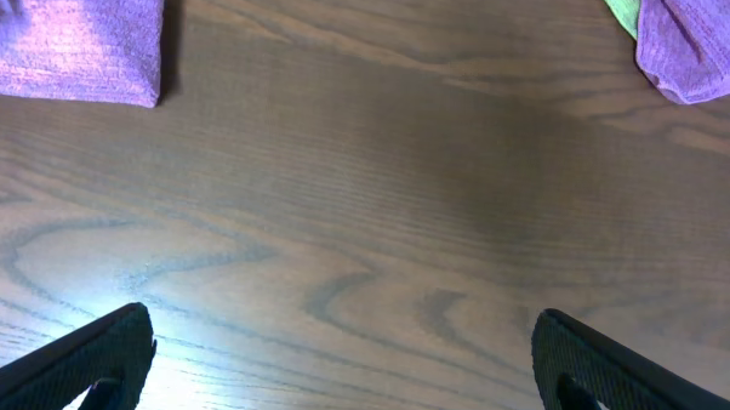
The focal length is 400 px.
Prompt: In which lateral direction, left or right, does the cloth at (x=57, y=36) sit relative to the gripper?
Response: Easy: left.

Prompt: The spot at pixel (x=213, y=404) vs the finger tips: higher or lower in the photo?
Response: The spot at pixel (x=213, y=404) is lower in the photo.

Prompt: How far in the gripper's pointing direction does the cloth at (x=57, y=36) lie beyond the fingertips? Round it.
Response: 24 cm forward.

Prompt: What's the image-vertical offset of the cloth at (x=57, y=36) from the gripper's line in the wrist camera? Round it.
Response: 6 cm up relative to the gripper axis.

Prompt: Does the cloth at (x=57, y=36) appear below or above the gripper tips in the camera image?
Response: In the camera image, the cloth at (x=57, y=36) is above the gripper tips.

